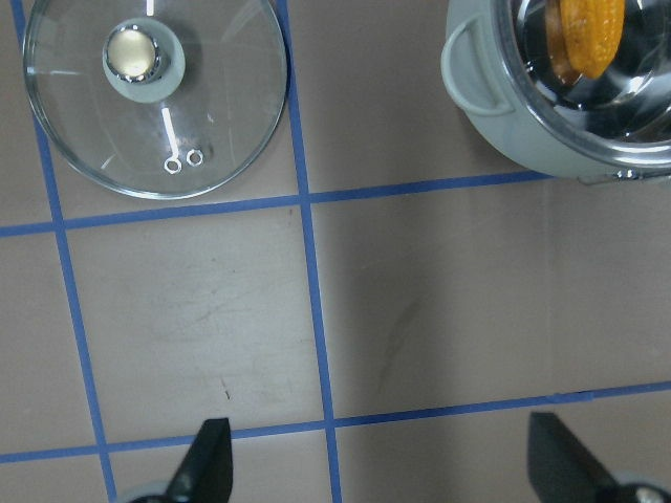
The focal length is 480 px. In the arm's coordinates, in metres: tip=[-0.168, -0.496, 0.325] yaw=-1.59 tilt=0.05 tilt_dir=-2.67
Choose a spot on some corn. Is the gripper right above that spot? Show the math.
Corn: pixel (587, 43)
Spot straight below the gripper: (343, 262)
Gap right in the picture ≈ 0.190 m
Gap up in the picture ≈ 0.186 m
Picture right, in the arm's axes = (cos(yaw), sin(yaw)) = (cos(-1.59), sin(-1.59)) = (-0.019, -1.000)
Picture up, in the arm's axes = (-sin(yaw), cos(yaw)) = (1.000, -0.019)
Move = gap right · picture right + gap up · picture up = 0.190 · (-0.019, -1.000) + 0.186 · (1.000, -0.019) = (0.182, -0.194) m
New position = tip + move = (-0.168, -0.496) + (0.182, -0.194) = (0.014, -0.690) m
Length of the move = √(0.182² + (-0.194)²) = 0.266 m
Lined up (within 0.02 m)? 0.266 ≥ 0.02, so no
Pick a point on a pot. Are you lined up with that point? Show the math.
Pot: pixel (493, 126)
Spot straight below the gripper: (343, 262)
Gap right in the picture ≈ 0.115 m
Gap up in the picture ≈ 0.121 m
Picture right, in the arm's axes = (cos(yaw), sin(yaw)) = (cos(-1.59), sin(-1.59)) = (-0.019, -1.000)
Picture up, in the arm's axes = (-sin(yaw), cos(yaw)) = (1.000, -0.019)
Move = gap right · picture right + gap up · picture up = 0.115 · (-0.019, -1.000) + 0.121 · (1.000, -0.019) = (0.119, -0.117) m
New position = tip + move = (-0.168, -0.496) + (0.119, -0.117) = (-0.049, -0.613) m
Length of the move = √(0.119² + (-0.117)²) = 0.167 m
Lined up (within 0.02 m)? 0.167 ≥ 0.02, so no
